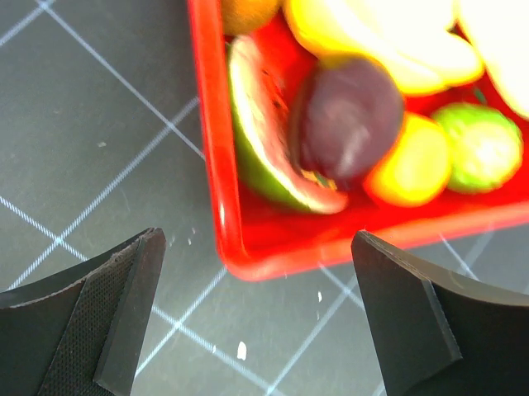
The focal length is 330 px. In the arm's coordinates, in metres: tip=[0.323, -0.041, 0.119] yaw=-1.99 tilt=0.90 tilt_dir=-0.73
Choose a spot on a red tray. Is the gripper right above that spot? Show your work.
Red tray: at (265, 241)
Where the gripper would land: (242, 232)
Gap right in the image ≈ 0.025 m
Gap up in the image ≈ -0.011 m
Image right, in the arm's axes = (cos(yaw), sin(yaw)) = (cos(-1.99), sin(-1.99)) = (-0.407, -0.913)
Image up, in the arm's axes = (-sin(yaw), cos(yaw)) = (0.913, -0.407)
Move = gap right × image right + gap up × image up = 0.025 × (-0.407, -0.913) + (-0.011) × (0.913, -0.407) = (-0.020, -0.018) m
Goal = tip + move = (0.323, -0.041) + (-0.020, -0.018) = (0.303, -0.059) m
Distance to move = √((-0.020)² + (-0.018)²) = 0.027 m
Lined up (within 0.02 m)? 0.027 ≥ 0.02, so no
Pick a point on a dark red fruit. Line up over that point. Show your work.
Dark red fruit: at (348, 109)
Where the gripper would land: (242, 232)
Gap right in the image ≈ 0.062 m
Gap up in the image ≈ 0.068 m
Image right, in the arm's axes = (cos(yaw), sin(yaw)) = (cos(-1.99), sin(-1.99)) = (-0.407, -0.913)
Image up, in the arm's axes = (-sin(yaw), cos(yaw)) = (0.913, -0.407)
Move = gap right × image right + gap up × image up = 0.062 × (-0.407, -0.913) + 0.068 × (0.913, -0.407) = (0.037, -0.084) m
Goal = tip + move = (0.323, -0.041) + (0.037, -0.084) = (0.360, -0.125) m
Distance to move = √(0.037² + (-0.084)²) = 0.092 m
Lined up before moving (within 0.02 m)? 0.092 ≥ 0.02, so no
